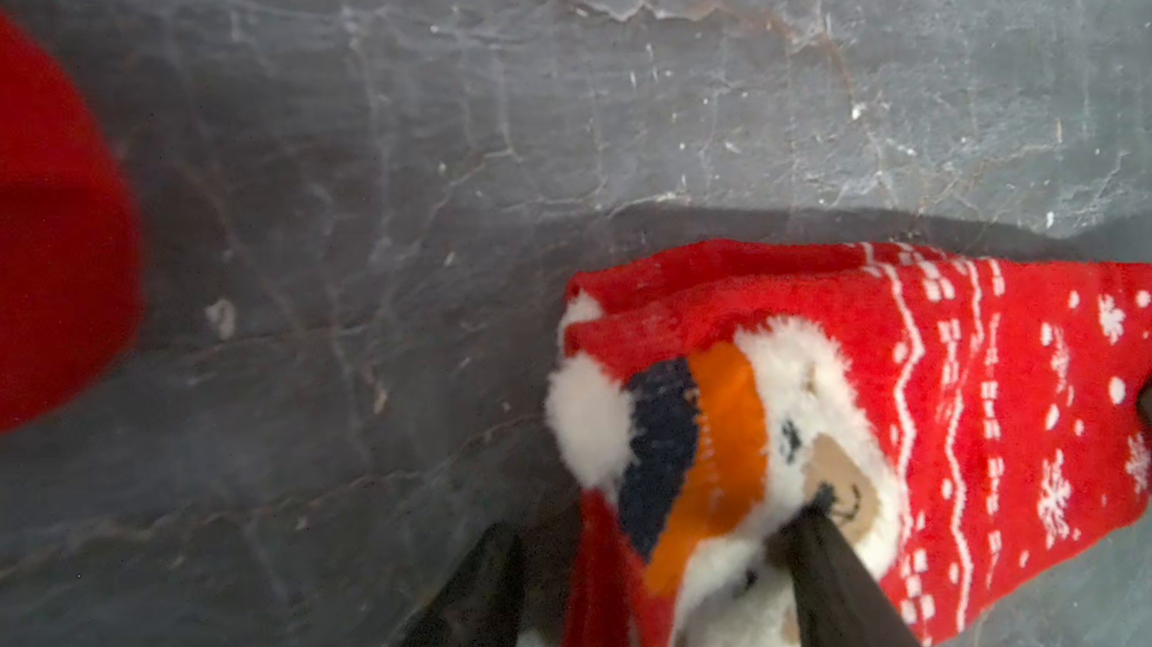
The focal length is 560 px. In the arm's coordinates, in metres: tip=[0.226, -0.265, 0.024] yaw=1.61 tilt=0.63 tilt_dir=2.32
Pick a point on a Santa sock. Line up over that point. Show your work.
Santa sock: at (915, 389)
Where the gripper would land: (650, 560)
Gap right in the picture ≈ 0.055 m
Gap up in the picture ≈ 0.022 m
Picture right, in the arm's axes = (cos(yaw), sin(yaw)) = (cos(1.61), sin(1.61)) = (-0.039, 0.999)
Picture up, in the arm's axes = (-sin(yaw), cos(yaw)) = (-0.999, -0.039)
Move = gap right * picture right + gap up * picture up = 0.055 * (-0.039, 0.999) + 0.022 * (-0.999, -0.039) = (-0.024, 0.054) m
New position = tip + move = (0.226, -0.265) + (-0.024, 0.054) = (0.202, -0.211) m
Length of the move = sqrt((-0.024)^2 + 0.054^2) = 0.059 m
Lined up before the move (within 0.02 m)? 0.059 >= 0.02, so no
